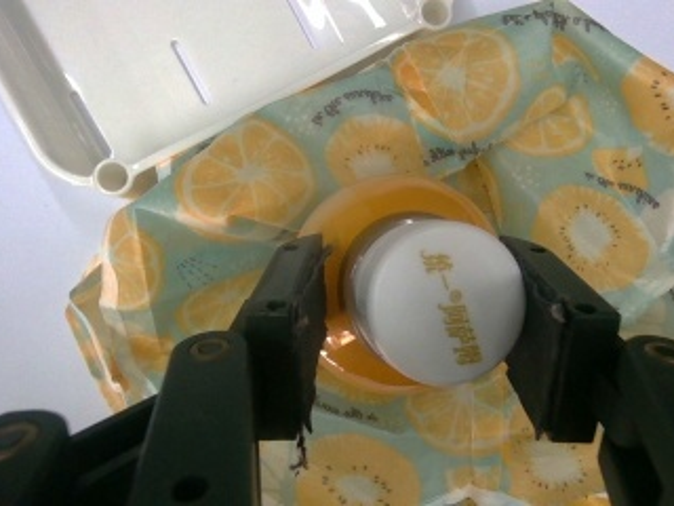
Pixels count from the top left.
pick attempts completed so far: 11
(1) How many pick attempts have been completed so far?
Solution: 11 attempts
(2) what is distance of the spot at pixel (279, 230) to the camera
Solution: Approximately 17.2 centimetres.
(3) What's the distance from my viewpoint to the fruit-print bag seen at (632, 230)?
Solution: Approximately 17.8 centimetres.
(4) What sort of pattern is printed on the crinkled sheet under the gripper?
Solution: citrus and kiwi slices
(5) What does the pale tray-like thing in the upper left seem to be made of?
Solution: plastic
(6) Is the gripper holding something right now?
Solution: yes
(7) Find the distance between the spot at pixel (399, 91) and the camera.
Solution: Approximately 18.4 centimetres.
